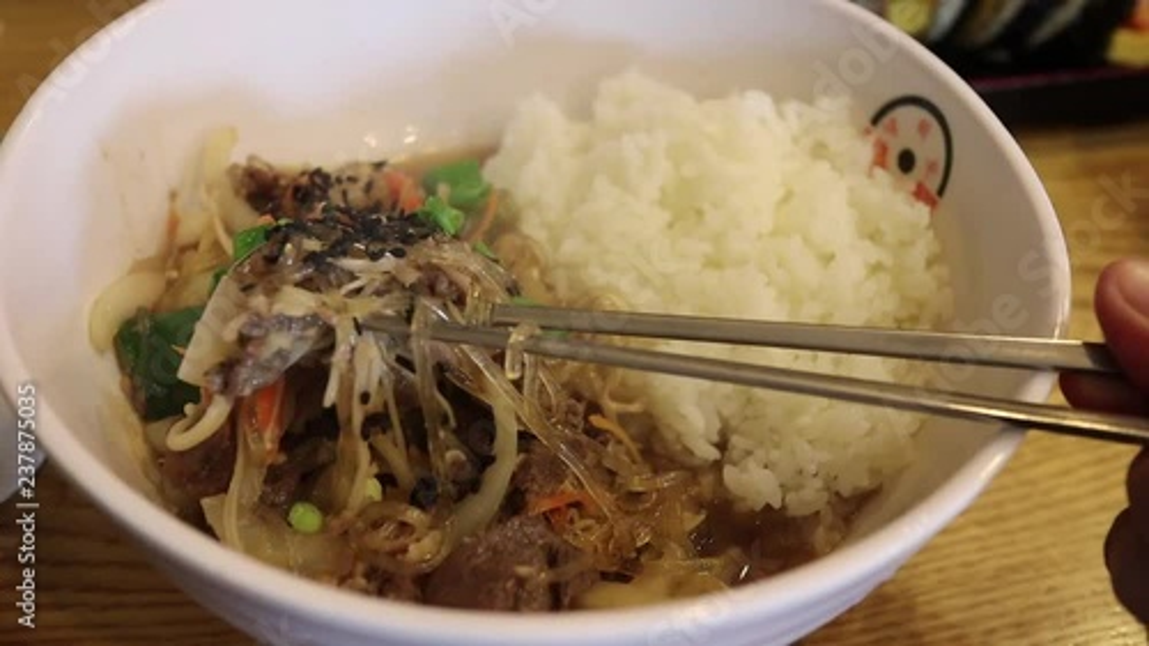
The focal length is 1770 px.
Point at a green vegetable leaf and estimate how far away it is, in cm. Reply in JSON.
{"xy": [157, 362], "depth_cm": 36.6}
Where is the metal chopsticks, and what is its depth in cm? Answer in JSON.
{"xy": [826, 339], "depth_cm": 31.9}
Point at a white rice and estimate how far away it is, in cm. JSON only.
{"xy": [736, 258], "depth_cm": 39.8}
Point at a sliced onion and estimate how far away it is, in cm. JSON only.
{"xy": [212, 334], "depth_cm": 33.3}
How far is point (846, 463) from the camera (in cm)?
37.1
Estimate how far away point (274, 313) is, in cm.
32.9
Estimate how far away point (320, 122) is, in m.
0.44
